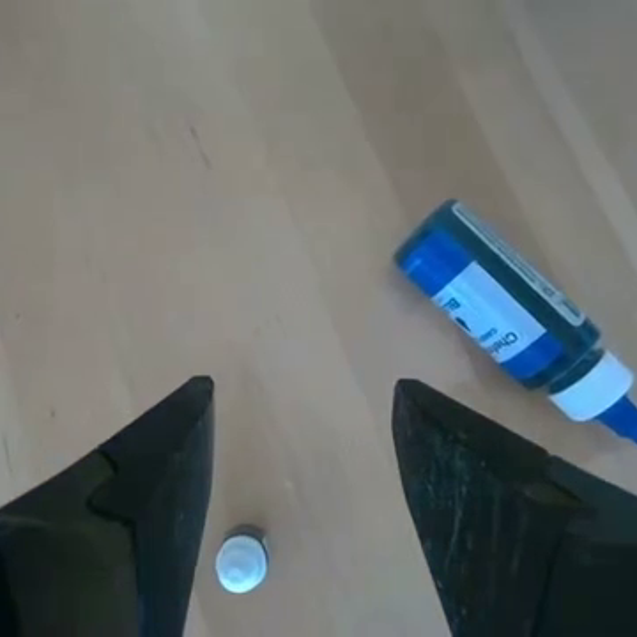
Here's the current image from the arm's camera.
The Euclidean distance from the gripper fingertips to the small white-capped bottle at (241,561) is 11.5 cm.
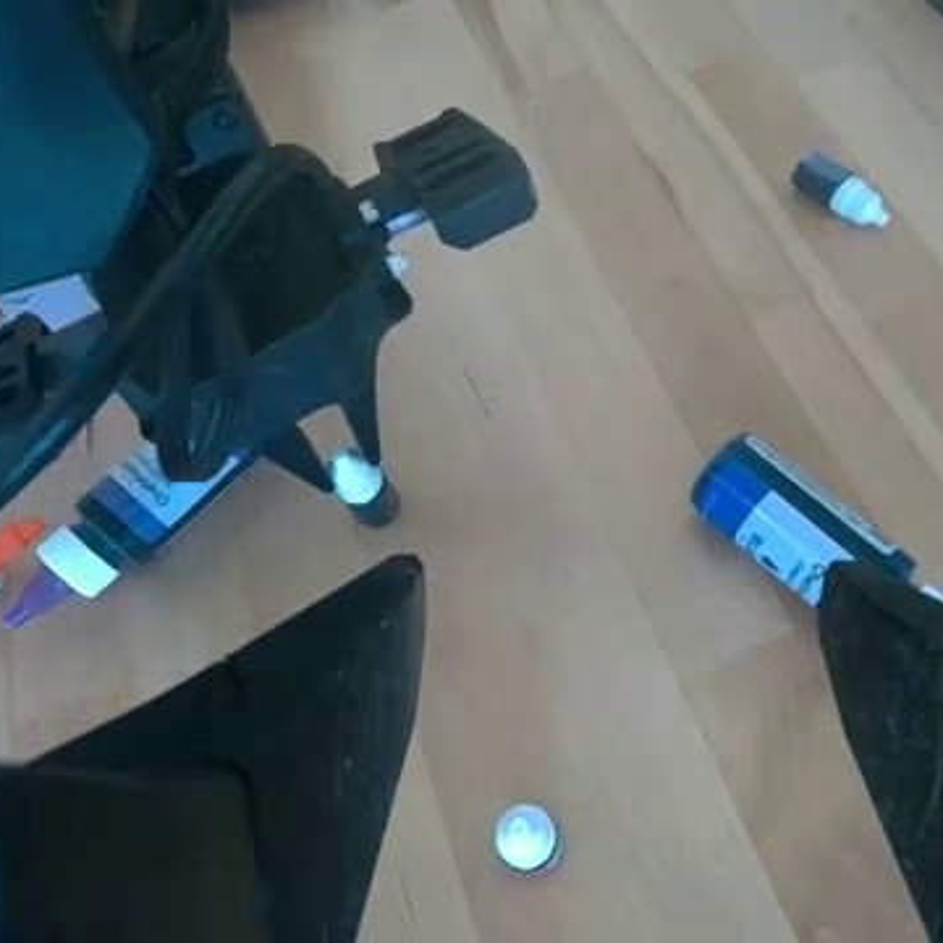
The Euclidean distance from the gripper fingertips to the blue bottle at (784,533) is 19.8 cm.
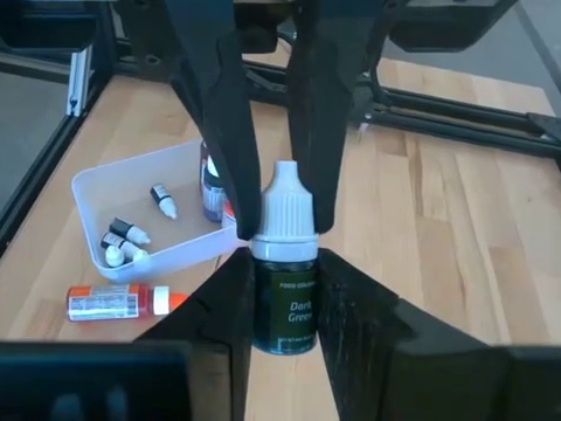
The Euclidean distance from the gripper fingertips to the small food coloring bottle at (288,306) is 1.5 cm.
